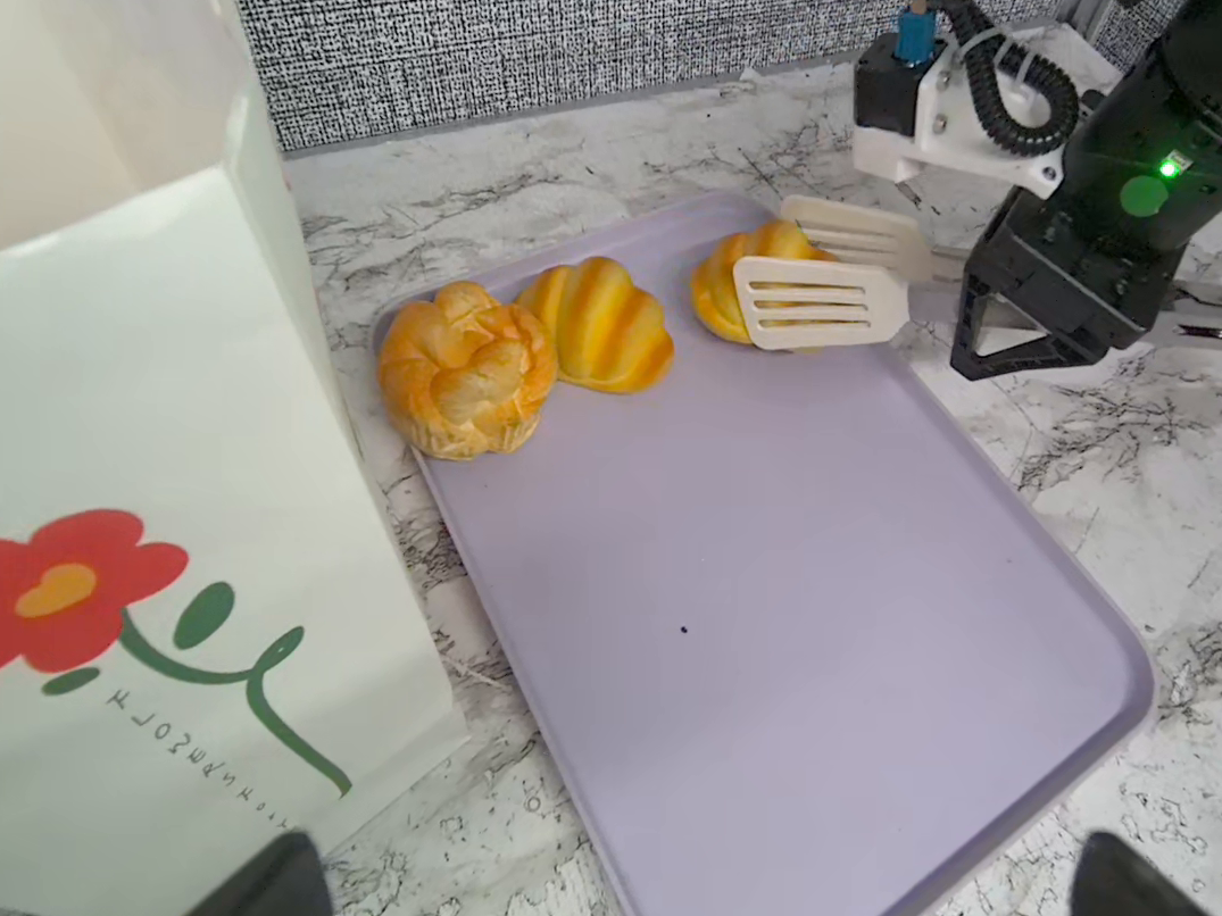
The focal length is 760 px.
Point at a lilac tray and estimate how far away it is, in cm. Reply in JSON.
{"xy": [747, 626], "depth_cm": 35.6}
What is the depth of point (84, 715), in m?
0.153
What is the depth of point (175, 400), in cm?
12.3
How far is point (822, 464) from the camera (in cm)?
41.0
